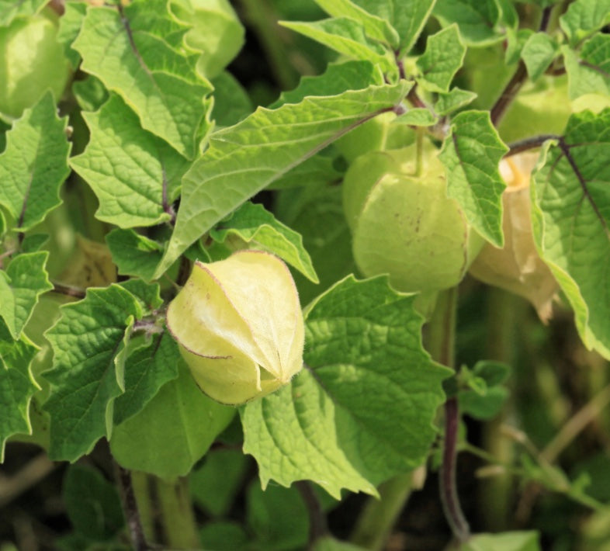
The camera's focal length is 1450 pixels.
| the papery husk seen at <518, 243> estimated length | 1.4 inches |
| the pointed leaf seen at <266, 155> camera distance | 11.2 inches |
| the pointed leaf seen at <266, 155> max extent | 2.4 inches |
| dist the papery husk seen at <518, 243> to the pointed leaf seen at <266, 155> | 2.5 inches |
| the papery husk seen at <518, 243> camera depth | 12.3 inches |
